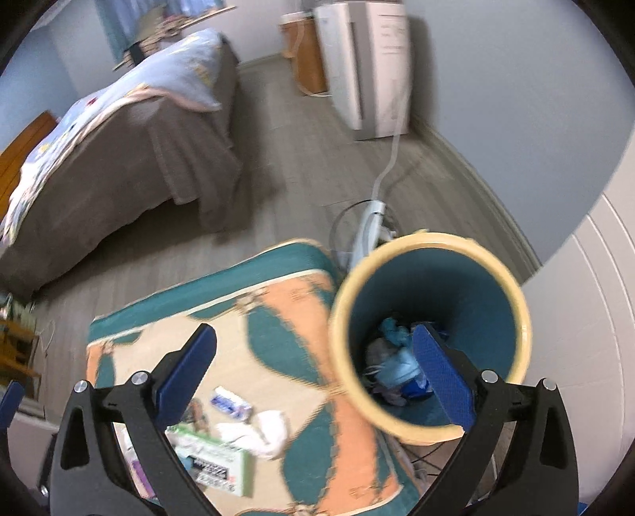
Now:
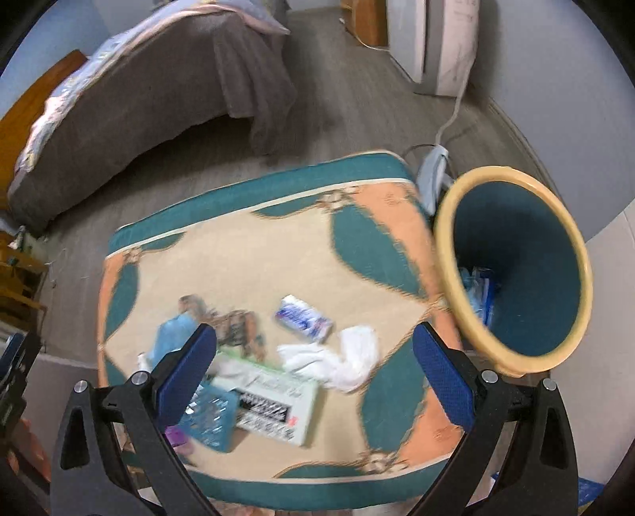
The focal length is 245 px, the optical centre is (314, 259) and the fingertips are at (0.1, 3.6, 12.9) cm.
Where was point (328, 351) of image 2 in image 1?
[251, 429]
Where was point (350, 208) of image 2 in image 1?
[260, 308]
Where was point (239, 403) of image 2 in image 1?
[193, 466]
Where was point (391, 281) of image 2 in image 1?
[294, 373]
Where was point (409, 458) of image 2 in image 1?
[329, 509]
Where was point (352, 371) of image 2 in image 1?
[268, 444]
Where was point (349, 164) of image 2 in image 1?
[263, 261]
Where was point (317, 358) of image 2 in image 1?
[244, 434]
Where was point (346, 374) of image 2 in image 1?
[265, 447]
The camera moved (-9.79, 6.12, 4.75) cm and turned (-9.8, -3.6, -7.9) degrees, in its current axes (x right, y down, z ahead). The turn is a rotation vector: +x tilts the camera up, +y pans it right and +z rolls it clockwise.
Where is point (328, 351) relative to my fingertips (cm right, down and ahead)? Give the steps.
Match in image 1: (251, 429)
Lens distortion: too large to triangulate
Estimated depth ≈ 22.2 cm
Right of the camera ≈ 1.3 cm
Down from the camera ≈ 8.7 cm
Offset = (right, down, depth) - fingertips = (1.3, 8.7, 22.2) - (0.1, 3.6, 12.9) = (1.2, 5.1, 9.3) cm
Between the fingers? no
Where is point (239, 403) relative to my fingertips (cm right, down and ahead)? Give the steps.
Match in image 1: (193, 466)
Lens distortion: too large to triangulate
Estimated depth ≈ 20.3 cm
Right of the camera ≈ -7.4 cm
Down from the camera ≈ 14.2 cm
Offset = (right, down, depth) - fingertips = (-7.4, 14.2, 20.3) - (0.1, 3.6, 12.9) = (-7.5, 10.6, 7.4) cm
Between the fingers? no
